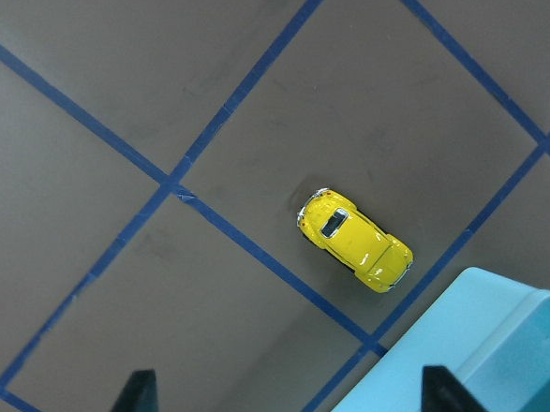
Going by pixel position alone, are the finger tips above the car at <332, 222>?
No.
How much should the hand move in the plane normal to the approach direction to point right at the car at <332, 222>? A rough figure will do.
It's 5 cm right and 4 cm up in the gripper's frame.
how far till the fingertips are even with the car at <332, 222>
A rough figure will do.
About 20 cm along the axis.
